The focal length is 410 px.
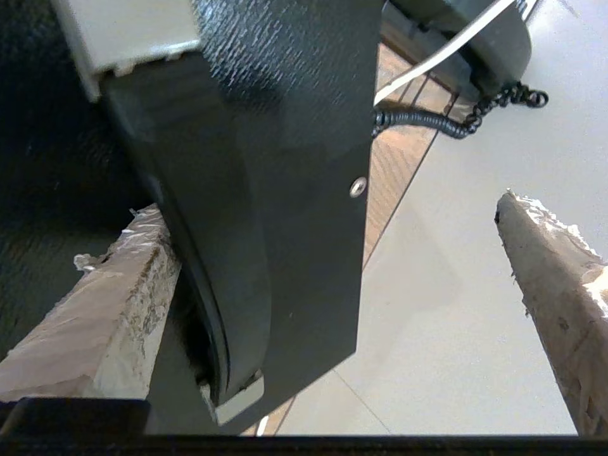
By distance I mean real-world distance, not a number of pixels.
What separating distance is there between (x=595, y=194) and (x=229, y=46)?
0.348 metres

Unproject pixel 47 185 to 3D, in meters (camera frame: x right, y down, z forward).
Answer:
(-0.065, -0.011, 0.103)

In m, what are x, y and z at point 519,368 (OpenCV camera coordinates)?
(0.195, 0.128, 0.361)

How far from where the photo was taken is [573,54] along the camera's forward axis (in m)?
0.355

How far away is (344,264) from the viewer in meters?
0.194

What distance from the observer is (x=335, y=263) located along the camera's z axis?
0.190 m

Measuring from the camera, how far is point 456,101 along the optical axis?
38.8 cm

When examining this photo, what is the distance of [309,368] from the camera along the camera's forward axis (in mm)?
229

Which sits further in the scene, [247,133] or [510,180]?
[510,180]

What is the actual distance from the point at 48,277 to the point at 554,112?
1.323 feet

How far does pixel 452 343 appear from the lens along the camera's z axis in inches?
15.99

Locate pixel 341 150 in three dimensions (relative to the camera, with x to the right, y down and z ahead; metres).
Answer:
(0.014, -0.029, 0.153)

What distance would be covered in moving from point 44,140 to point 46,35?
0.93 inches

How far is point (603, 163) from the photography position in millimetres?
332

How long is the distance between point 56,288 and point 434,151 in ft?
1.298

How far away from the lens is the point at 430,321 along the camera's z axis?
42.4 cm

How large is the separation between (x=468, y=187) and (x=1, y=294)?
15.44 inches

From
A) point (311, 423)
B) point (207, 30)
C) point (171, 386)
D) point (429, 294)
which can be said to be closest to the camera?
point (207, 30)

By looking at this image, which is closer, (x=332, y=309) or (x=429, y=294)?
(x=332, y=309)

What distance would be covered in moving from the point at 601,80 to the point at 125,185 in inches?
15.44

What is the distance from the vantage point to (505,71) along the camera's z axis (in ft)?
1.087

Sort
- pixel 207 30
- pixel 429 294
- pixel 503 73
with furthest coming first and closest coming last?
1. pixel 429 294
2. pixel 503 73
3. pixel 207 30

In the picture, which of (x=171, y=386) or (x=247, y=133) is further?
(x=171, y=386)
